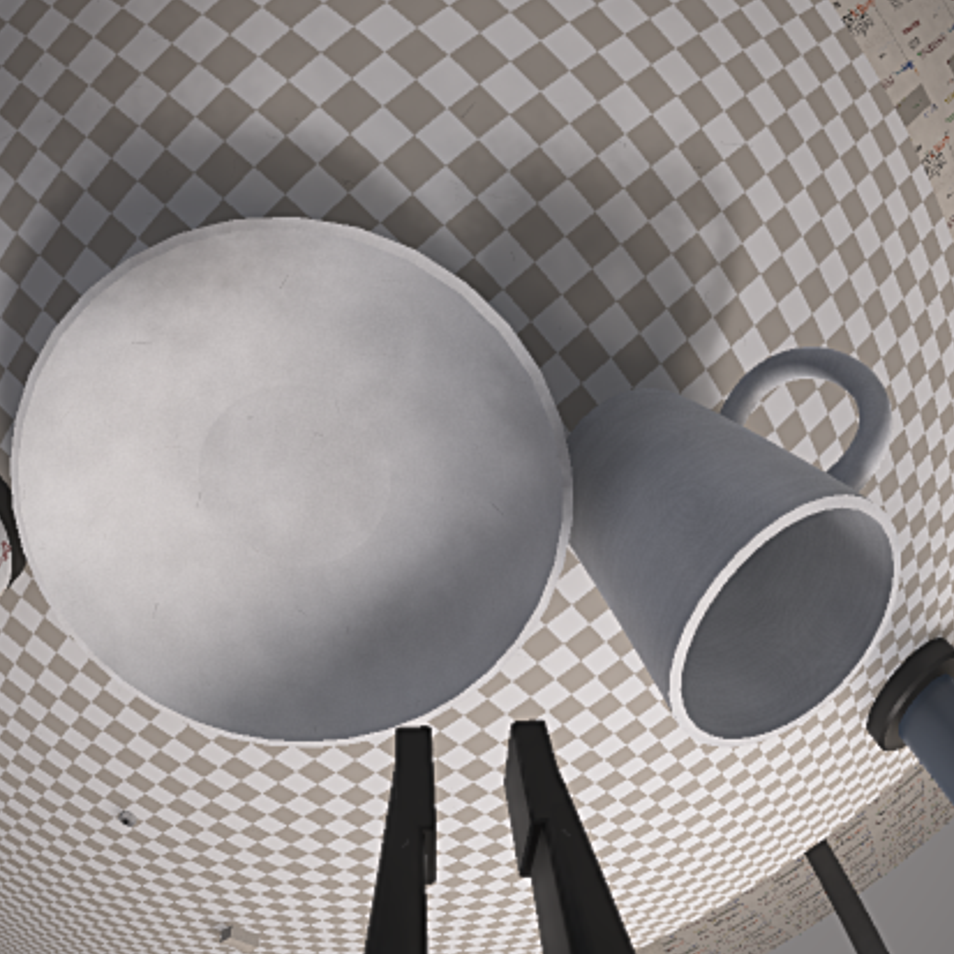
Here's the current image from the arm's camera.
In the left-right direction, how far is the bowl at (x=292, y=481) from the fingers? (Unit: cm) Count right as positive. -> -5.0
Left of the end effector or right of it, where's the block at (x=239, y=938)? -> left
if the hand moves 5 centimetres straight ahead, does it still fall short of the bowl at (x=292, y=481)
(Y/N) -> Y
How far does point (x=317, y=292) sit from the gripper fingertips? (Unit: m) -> 0.127
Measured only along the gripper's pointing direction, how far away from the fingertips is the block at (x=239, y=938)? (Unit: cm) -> 11.0
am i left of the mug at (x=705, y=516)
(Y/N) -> Y
